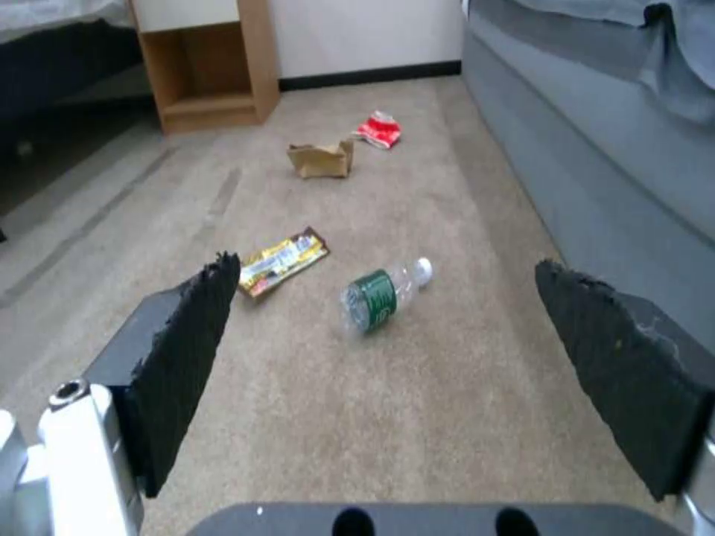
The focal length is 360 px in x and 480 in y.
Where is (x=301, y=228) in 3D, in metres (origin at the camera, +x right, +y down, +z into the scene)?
(-0.129, -0.070, 0.824)

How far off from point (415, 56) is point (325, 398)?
1.454m

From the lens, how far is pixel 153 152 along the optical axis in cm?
129.0

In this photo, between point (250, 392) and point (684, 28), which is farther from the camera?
point (250, 392)

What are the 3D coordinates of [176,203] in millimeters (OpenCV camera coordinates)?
(-491, -135, 978)

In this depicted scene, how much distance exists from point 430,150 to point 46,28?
1133mm

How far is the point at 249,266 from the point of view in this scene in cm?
67.3

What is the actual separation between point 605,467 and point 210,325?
45.9cm

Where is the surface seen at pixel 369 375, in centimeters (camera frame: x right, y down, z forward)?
(1.7, 11.3, 51.8)

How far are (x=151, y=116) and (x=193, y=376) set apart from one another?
1872 mm

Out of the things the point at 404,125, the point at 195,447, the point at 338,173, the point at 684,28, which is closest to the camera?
the point at 684,28

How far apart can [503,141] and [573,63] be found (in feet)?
1.450

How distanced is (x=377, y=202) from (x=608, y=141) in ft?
1.607

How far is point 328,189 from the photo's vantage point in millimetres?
951

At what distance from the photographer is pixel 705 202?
12.75 inches

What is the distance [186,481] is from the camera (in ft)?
1.419

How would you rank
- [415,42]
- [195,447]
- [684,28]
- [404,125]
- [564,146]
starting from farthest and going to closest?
[415,42] > [404,125] > [564,146] > [195,447] > [684,28]

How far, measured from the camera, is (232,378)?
1.763 ft

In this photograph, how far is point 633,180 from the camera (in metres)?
0.433

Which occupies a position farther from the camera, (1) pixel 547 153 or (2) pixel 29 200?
(2) pixel 29 200

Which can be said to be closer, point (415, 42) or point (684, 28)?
point (684, 28)

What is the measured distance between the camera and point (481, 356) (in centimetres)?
52.2

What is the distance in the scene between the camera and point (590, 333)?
0.320ft
